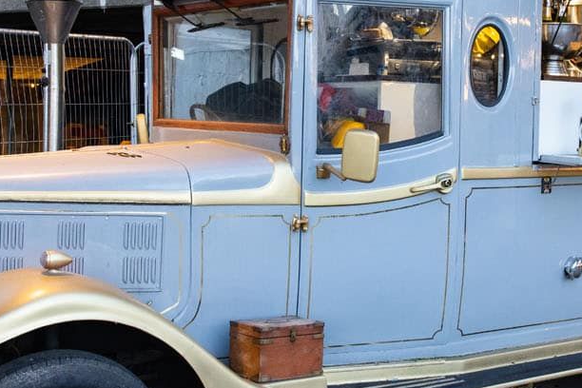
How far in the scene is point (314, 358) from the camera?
4328 millimetres

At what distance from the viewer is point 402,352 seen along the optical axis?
483 centimetres

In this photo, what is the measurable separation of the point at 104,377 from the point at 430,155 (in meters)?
1.92

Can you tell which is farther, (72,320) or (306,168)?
(306,168)

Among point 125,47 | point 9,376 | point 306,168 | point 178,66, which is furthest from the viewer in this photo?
point 125,47

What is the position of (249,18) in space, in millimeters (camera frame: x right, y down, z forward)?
(-198, -845, 4880)

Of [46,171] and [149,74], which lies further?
[149,74]

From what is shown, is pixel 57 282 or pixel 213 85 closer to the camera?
pixel 57 282

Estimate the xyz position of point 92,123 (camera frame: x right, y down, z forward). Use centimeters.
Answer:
(-168, -60, 869)

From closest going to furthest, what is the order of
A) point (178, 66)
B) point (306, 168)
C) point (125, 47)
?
point (306, 168) < point (178, 66) < point (125, 47)

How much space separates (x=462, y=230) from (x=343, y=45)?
110 cm

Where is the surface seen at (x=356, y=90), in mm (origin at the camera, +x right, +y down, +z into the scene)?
(302, -478, 4676)

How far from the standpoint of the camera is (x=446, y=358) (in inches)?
194

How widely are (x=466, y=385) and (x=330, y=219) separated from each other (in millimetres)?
1025

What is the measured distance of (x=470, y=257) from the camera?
4.99 m

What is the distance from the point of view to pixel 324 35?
15.0 ft

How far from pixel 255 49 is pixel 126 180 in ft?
3.39

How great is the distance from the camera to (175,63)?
5445 mm

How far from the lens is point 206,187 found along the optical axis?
171 inches

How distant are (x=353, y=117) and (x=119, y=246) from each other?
1.23m

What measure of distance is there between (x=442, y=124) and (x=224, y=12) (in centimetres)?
121

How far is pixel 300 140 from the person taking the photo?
178 inches

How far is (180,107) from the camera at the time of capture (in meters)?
5.43
